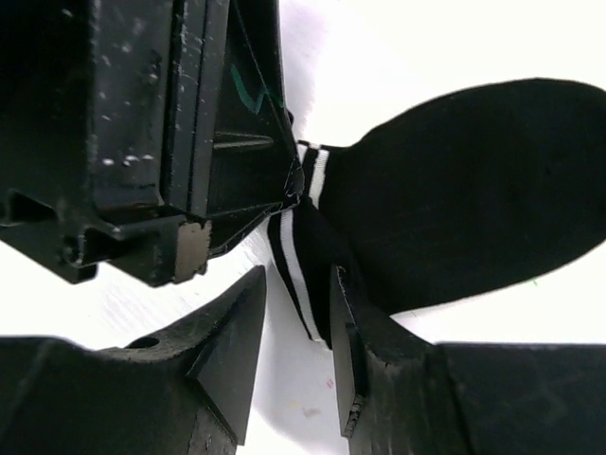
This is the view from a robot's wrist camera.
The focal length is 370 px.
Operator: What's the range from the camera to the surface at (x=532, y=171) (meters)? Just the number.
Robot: 0.144
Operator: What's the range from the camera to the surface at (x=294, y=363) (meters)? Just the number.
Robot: 0.154
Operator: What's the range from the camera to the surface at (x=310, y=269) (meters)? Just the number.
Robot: 0.147
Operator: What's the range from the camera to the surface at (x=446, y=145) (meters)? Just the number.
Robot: 0.147
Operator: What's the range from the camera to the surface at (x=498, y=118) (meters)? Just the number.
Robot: 0.145
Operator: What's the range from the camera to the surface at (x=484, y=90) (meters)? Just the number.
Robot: 0.145
